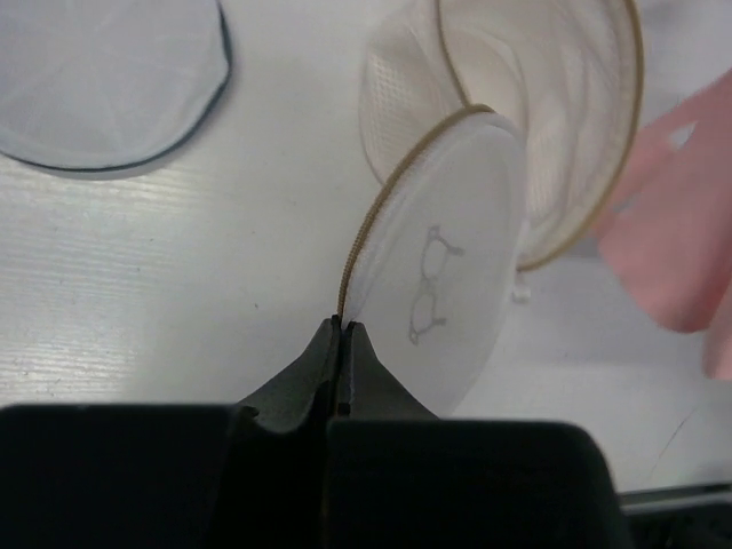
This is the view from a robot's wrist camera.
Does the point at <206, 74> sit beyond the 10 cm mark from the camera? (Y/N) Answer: Y
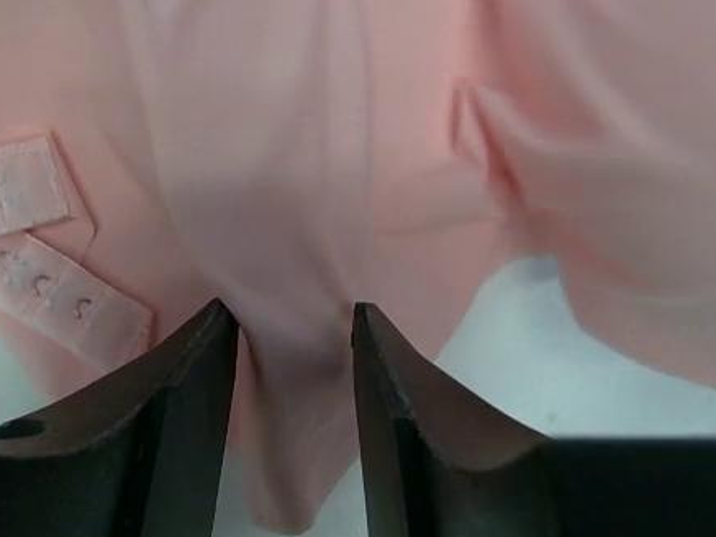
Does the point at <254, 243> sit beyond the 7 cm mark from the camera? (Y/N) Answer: Y
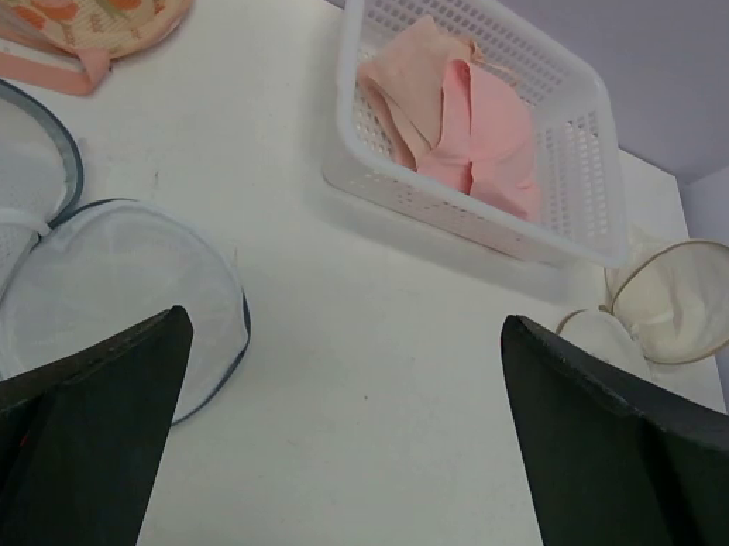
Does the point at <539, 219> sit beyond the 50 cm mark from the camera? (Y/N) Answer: Y
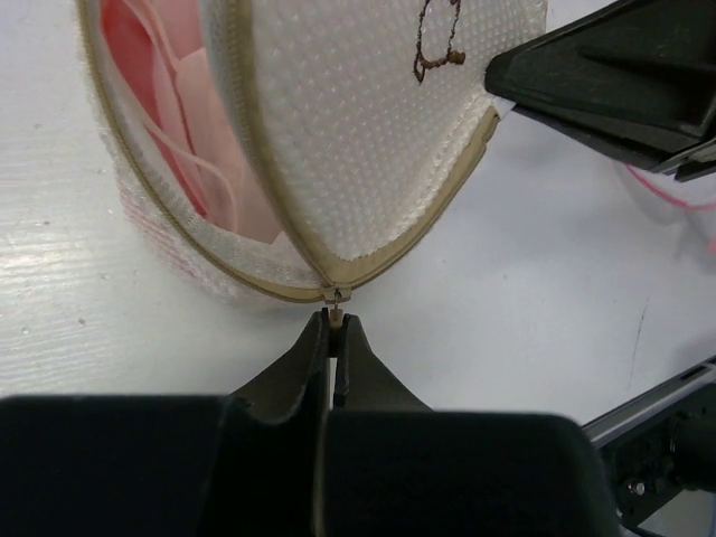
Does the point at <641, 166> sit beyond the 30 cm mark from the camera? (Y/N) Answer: N
